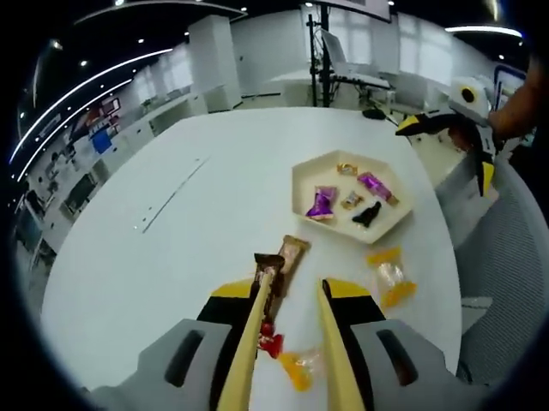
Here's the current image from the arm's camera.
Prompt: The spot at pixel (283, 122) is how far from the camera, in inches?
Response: 23.6 in

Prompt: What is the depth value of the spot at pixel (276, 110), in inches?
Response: 28.7 in

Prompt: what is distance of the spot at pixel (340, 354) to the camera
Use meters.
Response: 0.044 m

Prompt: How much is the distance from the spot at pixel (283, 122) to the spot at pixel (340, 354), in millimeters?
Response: 653 mm

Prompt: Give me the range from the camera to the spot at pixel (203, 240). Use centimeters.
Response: 27.0 cm

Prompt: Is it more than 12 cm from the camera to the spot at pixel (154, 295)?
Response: Yes

